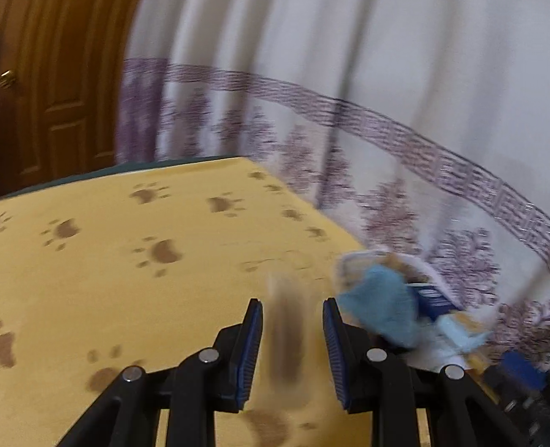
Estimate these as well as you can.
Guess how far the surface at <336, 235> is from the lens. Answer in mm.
436

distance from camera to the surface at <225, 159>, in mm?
556

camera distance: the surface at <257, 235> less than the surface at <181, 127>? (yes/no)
yes

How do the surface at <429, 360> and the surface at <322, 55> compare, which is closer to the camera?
surface at <429, 360>

